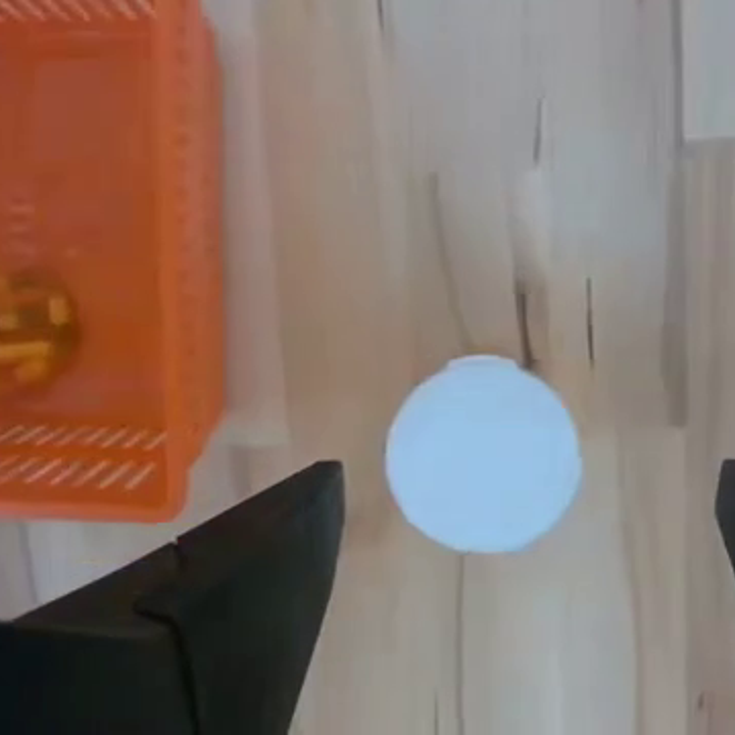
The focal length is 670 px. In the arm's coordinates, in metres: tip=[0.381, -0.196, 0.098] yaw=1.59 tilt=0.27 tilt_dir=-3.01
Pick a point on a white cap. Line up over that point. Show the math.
White cap: at (482, 446)
Spot straight below the gripper: (519, 435)
Error right in the picture ≈ -0.009 m
Error up in the picture ≈ -0.002 m
Picture right, in the arm's axes = (cos(yaw), sin(yaw)) = (cos(1.59), sin(1.59)) = (-0.019, 1.000)
Picture up, in the arm's axes = (-sin(yaw), cos(yaw)) = (-1.000, -0.019)
Move = error right * picture right + error up * picture up = -0.009 * (-0.019, 1.000) + (-0.002) * (-1.000, -0.019) = (0.002, -0.009) m
Target = tip + move = (0.381, -0.196) + (0.002, -0.009) = (0.383, -0.205) m
Length of the move = sqrt(0.002^2 + (-0.009)^2) = 0.009 m
Already lined up (within 0.02 m)? 0.009 < 0.02, so yes
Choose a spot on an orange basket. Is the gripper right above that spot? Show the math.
Orange basket: at (15, 113)
Spot straight below the gripper: (519, 435)
Error right in the picture ≈ -0.158 m
Error up in the picture ≈ 0.092 m
Picture right, in the arm's axes = (cos(yaw), sin(yaw)) = (cos(1.59), sin(1.59)) = (-0.019, 1.000)
Picture up, in the arm's axes = (-sin(yaw), cos(yaw)) = (-1.000, -0.019)
Move = error right * picture right + error up * picture up = -0.158 * (-0.019, 1.000) + 0.092 * (-1.000, -0.019) = (-0.089, -0.160) m
Target = tip + move = (0.381, -0.196) + (-0.089, -0.160) = (0.292, -0.356) m
Length of the move = sqrt((-0.089)^2 + (-0.160)^2) = 0.183 m
Lined up (within 0.02 m)? 0.183 >= 0.02, so no
